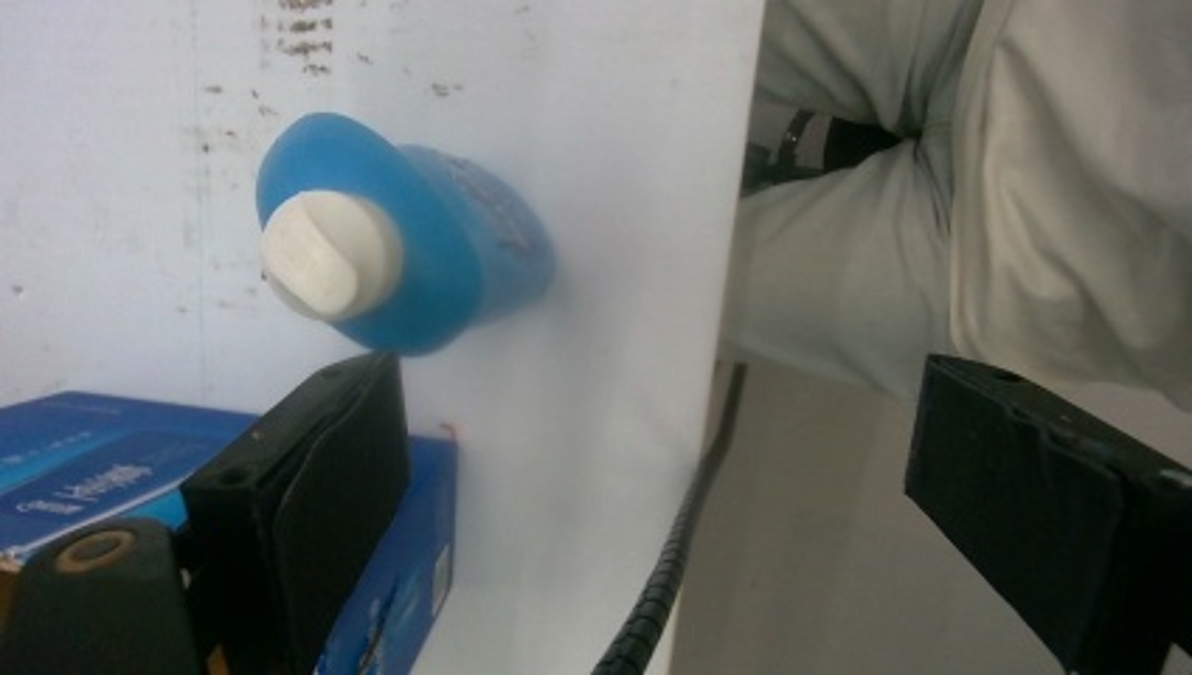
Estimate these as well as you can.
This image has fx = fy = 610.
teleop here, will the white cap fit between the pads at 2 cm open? no
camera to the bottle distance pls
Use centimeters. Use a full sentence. In this image, the depth of the bottle is roughly 16.1 cm.
